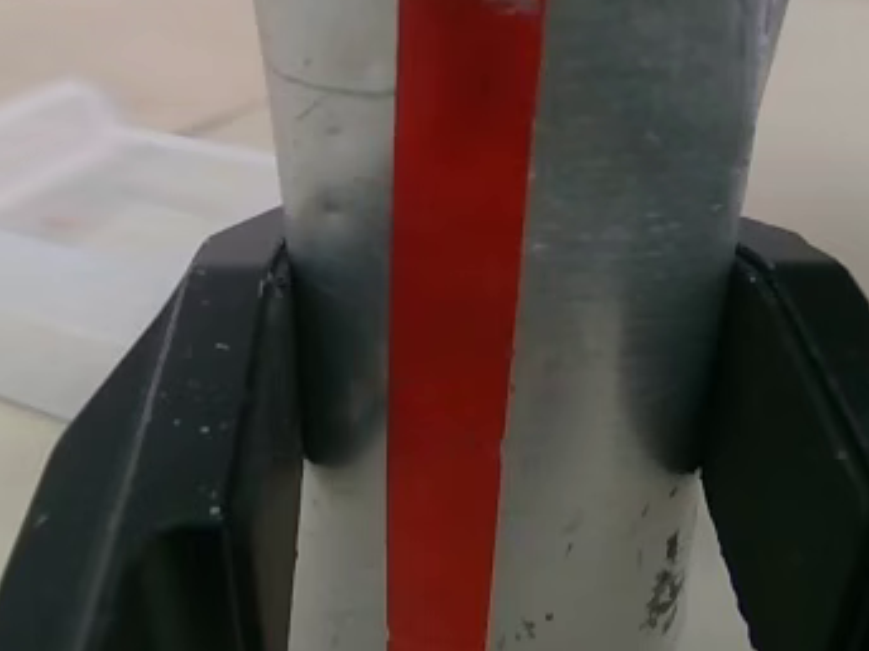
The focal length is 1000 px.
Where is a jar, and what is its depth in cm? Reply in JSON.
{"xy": [509, 253], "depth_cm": 6.7}
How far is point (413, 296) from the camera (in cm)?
6.9
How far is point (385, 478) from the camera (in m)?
0.085
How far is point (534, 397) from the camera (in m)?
0.075
